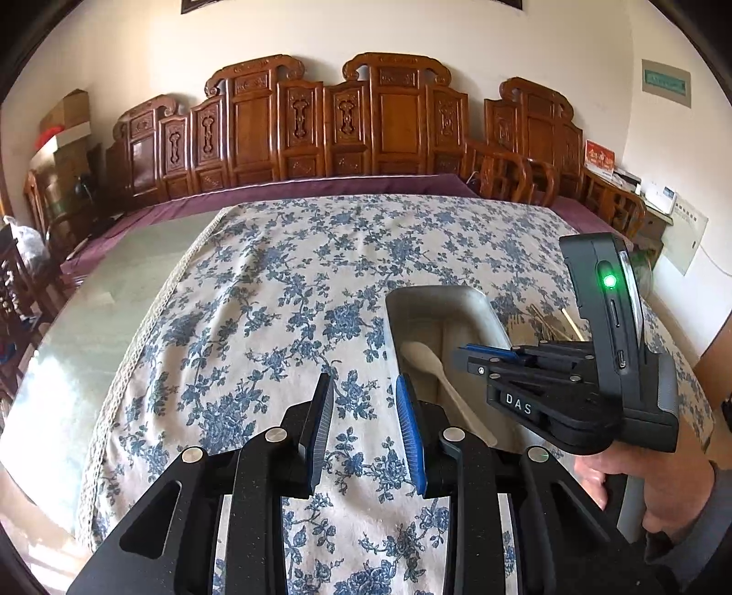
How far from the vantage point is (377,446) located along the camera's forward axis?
23.4 cm

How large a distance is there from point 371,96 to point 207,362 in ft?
4.277

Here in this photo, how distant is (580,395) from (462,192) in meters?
1.108

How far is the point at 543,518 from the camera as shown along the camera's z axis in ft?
0.135

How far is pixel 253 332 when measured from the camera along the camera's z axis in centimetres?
33.5

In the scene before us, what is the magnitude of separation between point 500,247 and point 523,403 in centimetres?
44.8

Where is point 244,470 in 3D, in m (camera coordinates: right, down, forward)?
(-0.032, 0.041, 0.060)

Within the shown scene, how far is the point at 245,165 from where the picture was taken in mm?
1147

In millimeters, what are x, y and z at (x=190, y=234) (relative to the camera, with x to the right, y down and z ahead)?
(-418, -184, 558)

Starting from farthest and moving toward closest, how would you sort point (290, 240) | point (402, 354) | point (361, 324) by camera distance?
point (290, 240)
point (361, 324)
point (402, 354)

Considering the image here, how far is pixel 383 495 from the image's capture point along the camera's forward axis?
0.655 ft

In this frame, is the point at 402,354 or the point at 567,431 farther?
the point at 402,354

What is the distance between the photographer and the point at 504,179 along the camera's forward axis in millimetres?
863

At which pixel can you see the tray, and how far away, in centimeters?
(435, 292), 32.3 centimeters

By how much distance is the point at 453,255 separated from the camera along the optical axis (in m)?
0.470

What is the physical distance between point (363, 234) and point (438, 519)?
469mm

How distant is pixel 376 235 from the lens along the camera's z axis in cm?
51.5

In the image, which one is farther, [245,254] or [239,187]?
[239,187]
